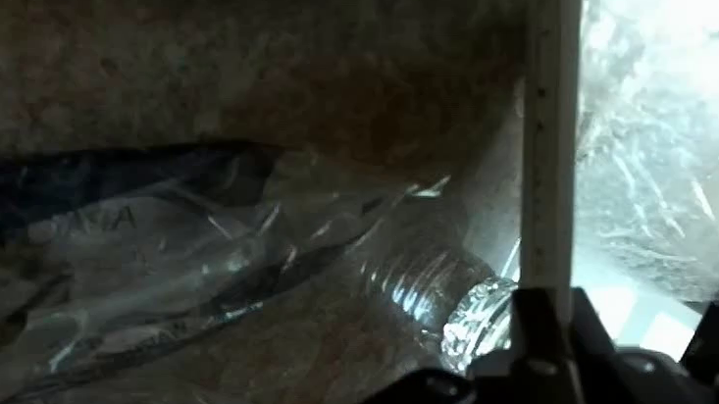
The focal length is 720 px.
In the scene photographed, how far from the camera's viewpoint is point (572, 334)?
14.0 centimetres

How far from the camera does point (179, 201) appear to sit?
0.645ft

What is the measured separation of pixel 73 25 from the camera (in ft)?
0.555

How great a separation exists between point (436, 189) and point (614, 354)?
0.608 ft

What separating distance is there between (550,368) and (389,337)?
0.217 metres

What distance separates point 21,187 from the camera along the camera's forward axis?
0.565 ft

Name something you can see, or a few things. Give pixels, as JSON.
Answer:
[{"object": "bottle", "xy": [429, 291]}, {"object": "magazine", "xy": [552, 128]}]

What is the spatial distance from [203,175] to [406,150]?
0.102m

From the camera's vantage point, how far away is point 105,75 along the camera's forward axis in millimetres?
179

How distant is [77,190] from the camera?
18.0cm

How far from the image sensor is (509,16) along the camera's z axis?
0.939ft

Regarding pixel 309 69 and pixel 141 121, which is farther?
pixel 309 69

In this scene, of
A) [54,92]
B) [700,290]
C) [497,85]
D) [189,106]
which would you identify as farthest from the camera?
[700,290]

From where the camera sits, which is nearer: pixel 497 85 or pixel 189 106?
pixel 189 106

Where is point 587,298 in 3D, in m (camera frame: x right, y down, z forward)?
(0.050, 0.021, 0.155)

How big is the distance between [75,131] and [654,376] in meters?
0.141

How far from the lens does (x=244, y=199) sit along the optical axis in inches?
8.33

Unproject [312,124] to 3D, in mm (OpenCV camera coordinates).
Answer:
(-15, -25, 239)
